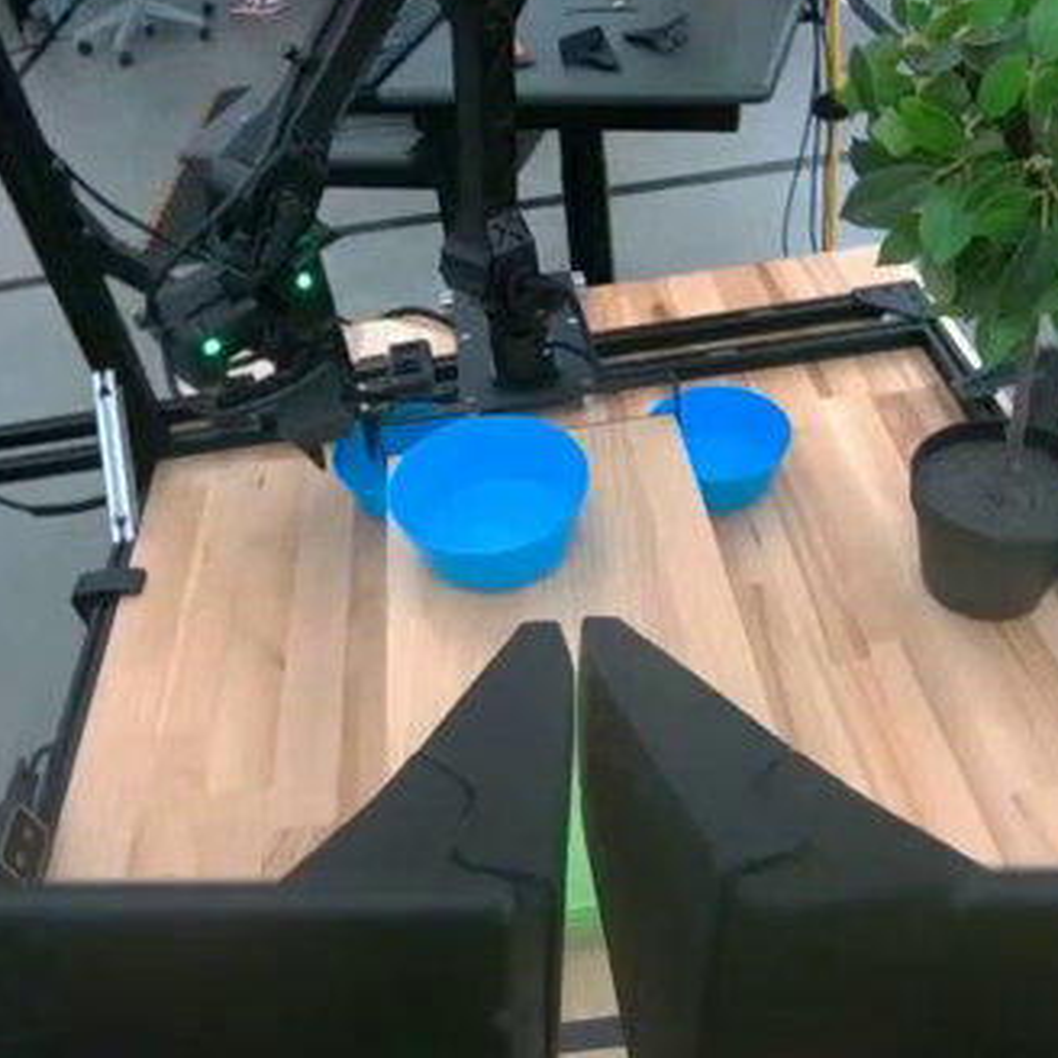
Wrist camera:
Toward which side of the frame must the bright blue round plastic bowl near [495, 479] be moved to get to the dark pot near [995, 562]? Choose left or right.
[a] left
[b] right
b
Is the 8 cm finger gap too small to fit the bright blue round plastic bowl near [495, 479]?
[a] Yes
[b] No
a
